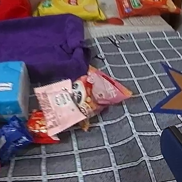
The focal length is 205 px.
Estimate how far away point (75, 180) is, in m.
0.215
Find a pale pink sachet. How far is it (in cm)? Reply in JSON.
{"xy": [61, 108], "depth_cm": 26.2}
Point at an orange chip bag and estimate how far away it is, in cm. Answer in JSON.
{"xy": [143, 0], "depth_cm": 55.5}
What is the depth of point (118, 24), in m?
0.525
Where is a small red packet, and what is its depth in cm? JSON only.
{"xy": [37, 125], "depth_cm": 26.1}
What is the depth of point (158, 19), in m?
0.549
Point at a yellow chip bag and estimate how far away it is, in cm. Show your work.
Position in the image: (71, 5)
Opposite edges: (37, 5), (100, 8)
Size in the image = sqrt((100 - 37)**2 + (8 - 5)**2) = 63 px
Real size ~ 17.2 cm
Distance = focal length * real size / size in the image = 205 * 17.2 / 63 = 56.0 cm
